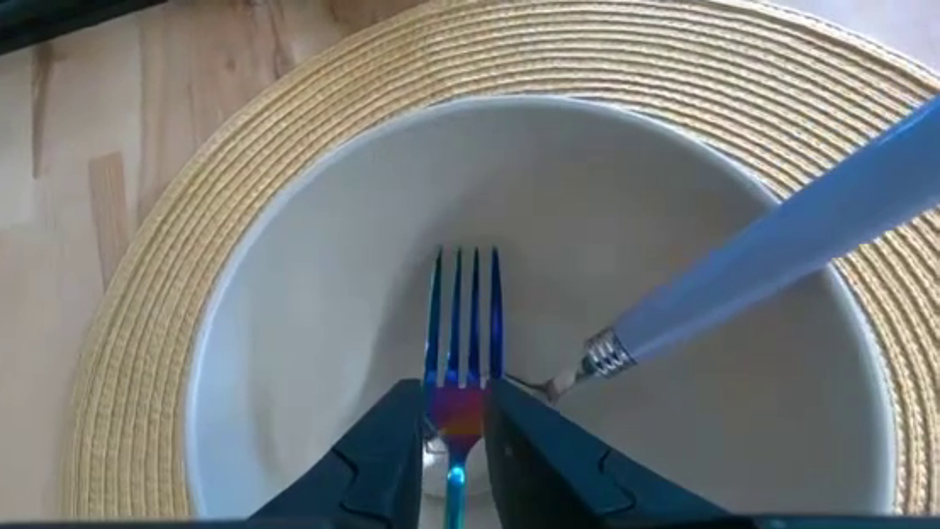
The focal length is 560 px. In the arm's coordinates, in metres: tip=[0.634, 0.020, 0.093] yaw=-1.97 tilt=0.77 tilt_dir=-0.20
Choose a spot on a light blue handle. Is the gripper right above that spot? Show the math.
Light blue handle: pixel (878, 189)
Where the gripper would land: (482, 448)
Offset right in the image ≈ 0.074 m
Offset up in the image ≈ 0.029 m
Image right, in the arm's axes = (cos(yaw), sin(yaw)) = (cos(-1.97), sin(-1.97)) = (-0.389, -0.921)
Image up, in the arm's axes = (-sin(yaw), cos(yaw)) = (0.921, -0.389)
Move = offset right · image right + offset up · image up = 0.074 · (-0.389, -0.921) + 0.029 · (0.921, -0.389) = (-0.002, -0.079) m
Goal = tip + move = (0.634, 0.020) + (-0.002, -0.079) = (0.632, -0.059) m
Length of the move = √((-0.002)² + (-0.079)²) = 0.079 m
Lined up (within 0.02 m)? 0.079 ≥ 0.02, so no
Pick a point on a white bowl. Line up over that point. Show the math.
White bowl: pixel (550, 177)
Where the gripper would land: (482, 448)
Offset right in the image ≈ 0.025 m
Offset up in the image ≈ 0.065 m
Image right, in the arm's axes = (cos(yaw), sin(yaw)) = (cos(-1.97), sin(-1.97)) = (-0.389, -0.921)
Image up, in the arm's axes = (-sin(yaw), cos(yaw)) = (0.921, -0.389)
Move = offset right · image right + offset up · image up = 0.025 · (-0.389, -0.921) + 0.065 · (0.921, -0.389) = (0.050, -0.048) m
Goal = tip + move = (0.634, 0.020) + (0.050, -0.048) = (0.684, -0.028) m
Length of the move = √(0.050² + (-0.048)²) = 0.069 m
Lined up to begin with (within 0.02 m)? 0.069 ≥ 0.02, so no
